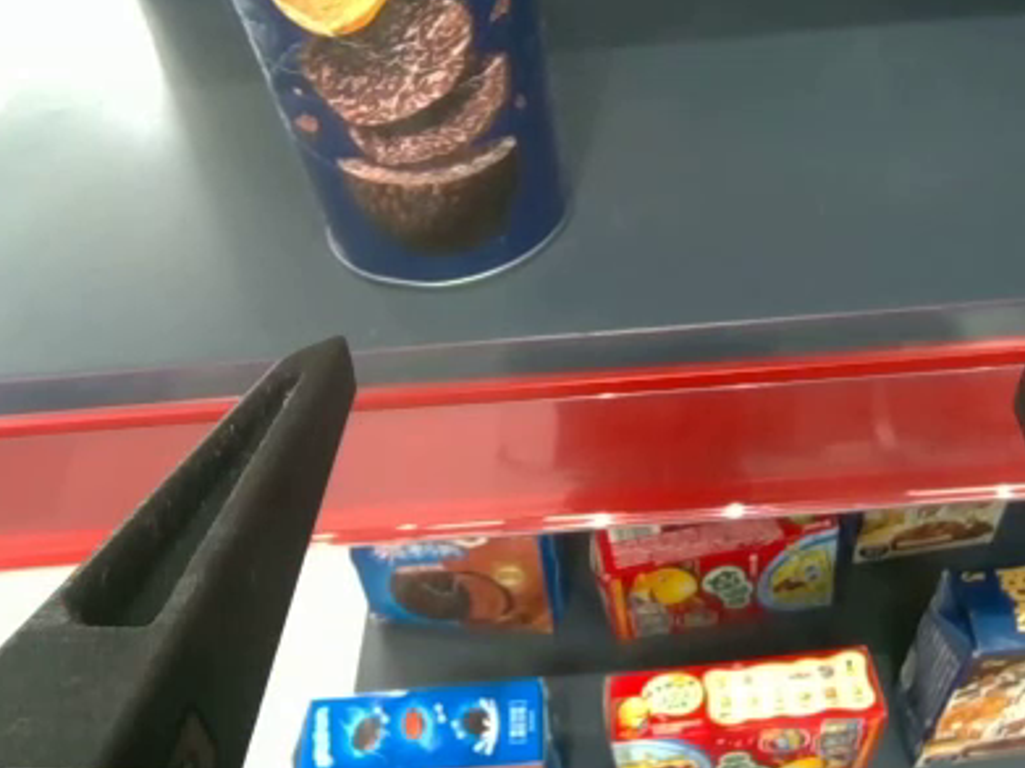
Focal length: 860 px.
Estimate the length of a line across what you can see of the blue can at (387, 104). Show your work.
Physical span ≈ 5.8 cm
Edges: (288, 120), (547, 80)
Span in pixels = √((547 − 288)² + (120 − 80)²) = 262 px
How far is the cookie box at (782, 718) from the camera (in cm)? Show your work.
Physical span ≈ 14.6 cm
Edges: (611, 738), (884, 707)
Span in pixels = √((884 − 611)² + (738 − 707)²) = 275 px
Depth = focal length × physical span ÷ span in pixels = 860 × 14.6 ÷ 275 = 45.7 cm
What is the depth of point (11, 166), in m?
0.269
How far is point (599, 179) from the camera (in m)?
0.238
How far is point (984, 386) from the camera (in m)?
0.196
